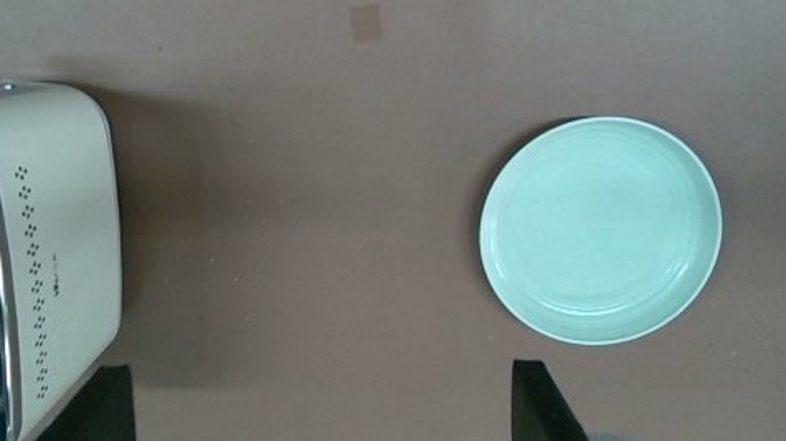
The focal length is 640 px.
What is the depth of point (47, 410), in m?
0.456
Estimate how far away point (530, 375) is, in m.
0.140
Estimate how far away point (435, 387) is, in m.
0.588
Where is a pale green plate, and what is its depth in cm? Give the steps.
Position in the image: (601, 218)
Opposite edges: (481, 230), (720, 230)
Apparent span = 720 − 481 = 239 px
Real span ≈ 19.7 cm
Distance = focal length × real span ÷ apparent span = 640 × 19.7 ÷ 239 = 52.8 cm
